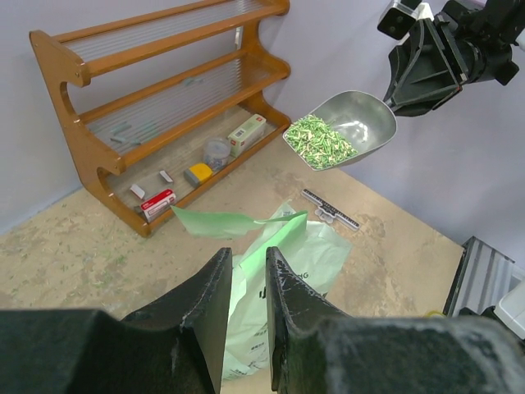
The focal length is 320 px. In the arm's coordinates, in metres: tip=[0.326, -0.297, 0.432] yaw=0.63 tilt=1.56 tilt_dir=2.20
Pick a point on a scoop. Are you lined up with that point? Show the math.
Scoop: pixel (356, 114)
Going straight down, the gripper lands: below the picture
Error right in the picture ≈ 0.130 m
Error up in the picture ≈ 0.247 m
Picture right, in the arm's axes = (cos(yaw), sin(yaw)) = (cos(0.63), sin(0.63)) = (0.808, 0.589)
Picture up, in the arm's axes = (-sin(yaw), cos(yaw)) = (-0.589, 0.808)
Move = error right × picture right + error up × picture up = 0.130 × (0.808, 0.589) + 0.247 × (-0.589, 0.808) = (-0.040, 0.276) m
Target = tip + move = (0.326, -0.297) + (-0.040, 0.276) = (0.286, -0.021) m
Distance to move = √((-0.040)² + 0.276²) = 0.279 m
Lined up (within 0.02 m)? 0.279 ≥ 0.02, so no
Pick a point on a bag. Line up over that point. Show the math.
Bag: pixel (312, 248)
Going straight down, the gripper lands: below the picture
Error right in the picture ≈ 0.094 m
Error up in the picture ≈ 0.124 m
Picture right, in the arm's axes = (cos(yaw), sin(yaw)) = (cos(0.63), sin(0.63)) = (0.808, 0.589)
Picture up, in the arm's axes = (-sin(yaw), cos(yaw)) = (-0.589, 0.808)
Move = error right × picture right + error up × picture up = 0.094 × (0.808, 0.589) + 0.124 × (-0.589, 0.808) = (0.003, 0.156) m
Target = tip + move = (0.326, -0.297) + (0.003, 0.156) = (0.329, -0.141) m
Distance to move = √(0.003² + 0.156²) = 0.156 m
Lined up already (within 0.02 m)? 0.156 ≥ 0.02, so no
